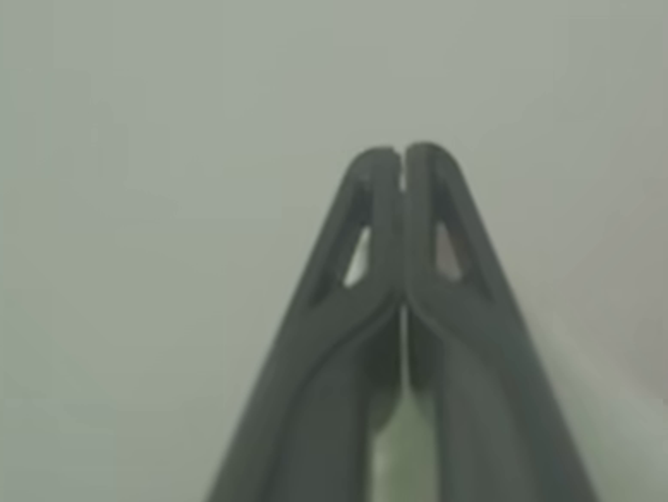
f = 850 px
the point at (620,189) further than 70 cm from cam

No.

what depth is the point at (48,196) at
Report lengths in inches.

The estimated depth of the point at (48,196) from the camera is 13.9 in.

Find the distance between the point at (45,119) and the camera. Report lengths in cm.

The point at (45,119) sits 35.3 cm from the camera.

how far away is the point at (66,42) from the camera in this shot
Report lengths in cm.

The range from the camera to the point at (66,42) is 35.1 cm.

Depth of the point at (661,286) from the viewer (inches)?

From the lens, the point at (661,286) is about 12.8 in away.

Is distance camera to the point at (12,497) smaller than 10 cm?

No.

